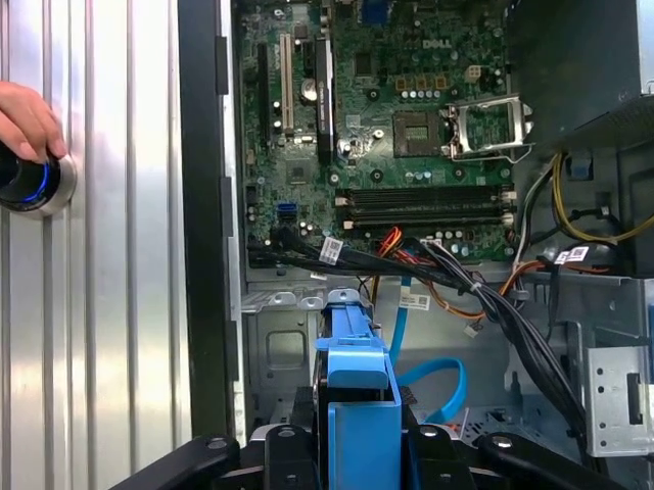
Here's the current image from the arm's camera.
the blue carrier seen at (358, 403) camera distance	12 cm
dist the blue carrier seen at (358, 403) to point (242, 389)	12 cm
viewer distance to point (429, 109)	37 cm
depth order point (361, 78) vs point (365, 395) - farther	Point (361, 78)
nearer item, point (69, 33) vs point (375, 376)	Point (375, 376)
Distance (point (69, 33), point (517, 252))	47 cm
